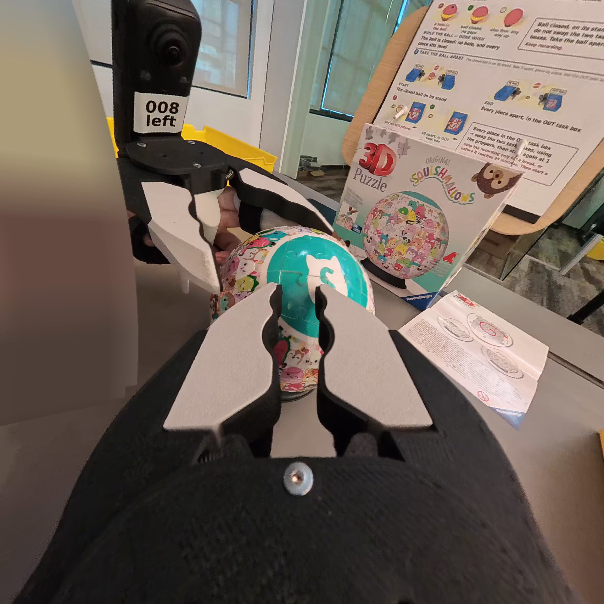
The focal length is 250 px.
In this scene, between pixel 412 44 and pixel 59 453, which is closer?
pixel 59 453

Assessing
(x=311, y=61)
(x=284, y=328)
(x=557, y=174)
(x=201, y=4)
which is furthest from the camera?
(x=311, y=61)

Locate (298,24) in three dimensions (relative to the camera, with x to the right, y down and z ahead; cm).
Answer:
(-3.3, -274.0, 250.1)

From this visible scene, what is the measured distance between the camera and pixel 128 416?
66 mm

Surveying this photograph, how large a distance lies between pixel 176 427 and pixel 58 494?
0.156 m

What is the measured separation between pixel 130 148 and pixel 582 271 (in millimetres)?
4744

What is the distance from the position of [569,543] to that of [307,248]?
0.287m

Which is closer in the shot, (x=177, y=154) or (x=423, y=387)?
(x=423, y=387)

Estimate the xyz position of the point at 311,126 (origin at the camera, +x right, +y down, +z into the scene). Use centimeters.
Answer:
(13.7, -258.2, 373.1)

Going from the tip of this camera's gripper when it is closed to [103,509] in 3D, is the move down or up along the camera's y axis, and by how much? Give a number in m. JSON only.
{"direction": "down", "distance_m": 0.047}

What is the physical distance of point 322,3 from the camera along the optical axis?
2582mm

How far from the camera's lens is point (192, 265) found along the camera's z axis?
13.4 cm

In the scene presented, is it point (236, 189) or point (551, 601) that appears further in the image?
point (236, 189)

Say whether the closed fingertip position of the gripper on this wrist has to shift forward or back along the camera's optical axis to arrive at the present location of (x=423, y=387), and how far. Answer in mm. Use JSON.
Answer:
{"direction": "back", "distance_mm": 72}

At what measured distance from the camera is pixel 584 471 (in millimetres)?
233

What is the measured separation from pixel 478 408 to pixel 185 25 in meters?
0.385

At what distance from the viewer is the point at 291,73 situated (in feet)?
8.941

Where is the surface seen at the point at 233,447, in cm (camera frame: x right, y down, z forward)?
(-1.6, 3.4, 5.8)

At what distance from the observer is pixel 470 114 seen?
356 mm

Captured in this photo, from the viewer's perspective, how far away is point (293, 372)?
0.520 feet

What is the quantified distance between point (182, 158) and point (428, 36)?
0.441m

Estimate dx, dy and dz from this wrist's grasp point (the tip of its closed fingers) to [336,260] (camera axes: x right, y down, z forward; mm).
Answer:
(23, -19, 17)

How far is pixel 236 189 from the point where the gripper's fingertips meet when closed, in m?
0.120

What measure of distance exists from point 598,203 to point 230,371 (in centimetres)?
725.5

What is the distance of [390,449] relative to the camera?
0.061 meters

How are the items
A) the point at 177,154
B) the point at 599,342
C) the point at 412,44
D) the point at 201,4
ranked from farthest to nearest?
the point at 201,4
the point at 599,342
the point at 412,44
the point at 177,154

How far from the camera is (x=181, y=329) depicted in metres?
0.252
